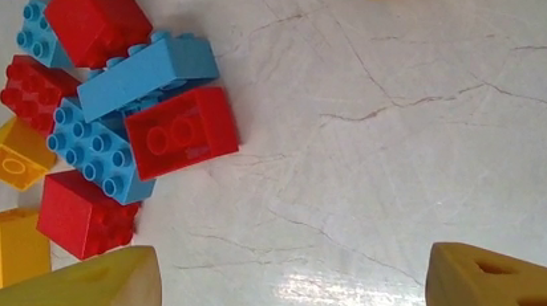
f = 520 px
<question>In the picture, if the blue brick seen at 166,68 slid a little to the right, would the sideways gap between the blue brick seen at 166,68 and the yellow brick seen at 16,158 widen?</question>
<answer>Yes</answer>
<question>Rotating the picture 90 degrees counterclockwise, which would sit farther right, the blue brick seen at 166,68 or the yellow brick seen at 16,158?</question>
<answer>The yellow brick</answer>
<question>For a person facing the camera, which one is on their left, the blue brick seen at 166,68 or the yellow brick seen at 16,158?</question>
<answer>The blue brick</answer>
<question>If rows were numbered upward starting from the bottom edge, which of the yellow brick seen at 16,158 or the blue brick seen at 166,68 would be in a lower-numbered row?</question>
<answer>The yellow brick</answer>
